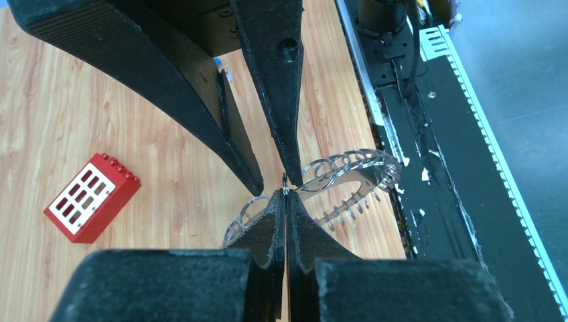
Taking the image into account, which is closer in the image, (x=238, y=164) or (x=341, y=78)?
(x=238, y=164)

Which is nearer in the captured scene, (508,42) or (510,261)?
(510,261)

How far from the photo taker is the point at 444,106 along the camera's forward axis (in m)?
0.358

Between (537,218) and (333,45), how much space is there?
321 mm

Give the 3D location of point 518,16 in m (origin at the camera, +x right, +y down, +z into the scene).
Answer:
(0.308, -0.198, 0.385)

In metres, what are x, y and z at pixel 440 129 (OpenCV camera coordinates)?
(0.183, -0.041, 0.349)

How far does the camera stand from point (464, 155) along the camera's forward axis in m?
0.337

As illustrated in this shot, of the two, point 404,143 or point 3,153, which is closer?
point 404,143

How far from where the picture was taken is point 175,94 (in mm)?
99

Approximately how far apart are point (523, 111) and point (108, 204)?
20.41 inches

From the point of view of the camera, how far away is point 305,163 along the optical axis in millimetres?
364

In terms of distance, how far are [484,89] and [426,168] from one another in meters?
0.131

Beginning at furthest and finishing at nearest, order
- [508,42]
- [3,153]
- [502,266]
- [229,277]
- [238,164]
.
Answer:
[3,153] → [508,42] → [502,266] → [238,164] → [229,277]

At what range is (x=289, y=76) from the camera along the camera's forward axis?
0.346 ft

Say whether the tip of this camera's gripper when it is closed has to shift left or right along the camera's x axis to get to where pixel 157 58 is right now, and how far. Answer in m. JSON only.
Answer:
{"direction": "left", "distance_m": 0.037}

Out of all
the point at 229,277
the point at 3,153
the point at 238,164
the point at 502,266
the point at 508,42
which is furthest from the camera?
the point at 3,153

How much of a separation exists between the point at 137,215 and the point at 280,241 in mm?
349

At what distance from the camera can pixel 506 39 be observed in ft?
1.237

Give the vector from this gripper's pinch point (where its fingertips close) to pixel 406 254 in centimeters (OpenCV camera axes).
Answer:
(13.1, 8.3, 17.0)

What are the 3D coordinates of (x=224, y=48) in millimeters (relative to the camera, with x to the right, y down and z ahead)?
(-32, -57, 142)

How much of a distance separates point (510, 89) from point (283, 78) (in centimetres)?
37.8

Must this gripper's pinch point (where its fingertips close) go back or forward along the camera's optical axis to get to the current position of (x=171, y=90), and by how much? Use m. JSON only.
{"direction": "back", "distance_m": 0.052}

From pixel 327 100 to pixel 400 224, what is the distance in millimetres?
180

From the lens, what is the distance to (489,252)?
0.995 feet

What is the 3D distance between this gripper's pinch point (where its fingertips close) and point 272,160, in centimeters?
22.3

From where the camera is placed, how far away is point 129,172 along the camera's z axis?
38.3cm

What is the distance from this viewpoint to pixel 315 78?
0.398 meters
